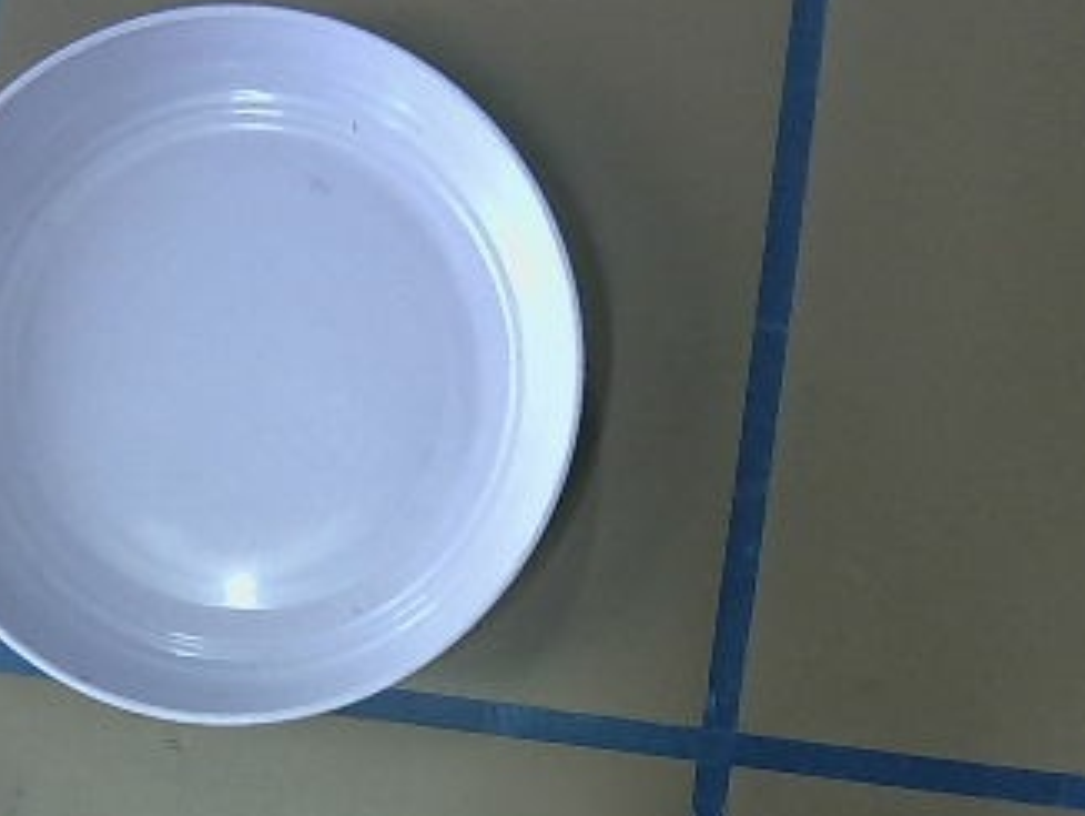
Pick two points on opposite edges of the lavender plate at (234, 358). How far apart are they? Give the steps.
True size ~ 19.7 cm
Opposite edges: (231, 4), (231, 724)
Size in pixels = 724 - 4 = 720 px
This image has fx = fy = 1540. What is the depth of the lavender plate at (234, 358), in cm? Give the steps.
Depth = focal length * true size / size in pixels = 1540 * 19.7 / 720 = 42.1 cm
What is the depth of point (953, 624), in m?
0.437
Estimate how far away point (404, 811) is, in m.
0.452
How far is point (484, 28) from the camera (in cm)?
44.1
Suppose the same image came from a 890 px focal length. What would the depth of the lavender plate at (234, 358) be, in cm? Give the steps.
Depth = focal length * true size / size in pixels = 890 * 19.7 / 720 = 24.4 cm
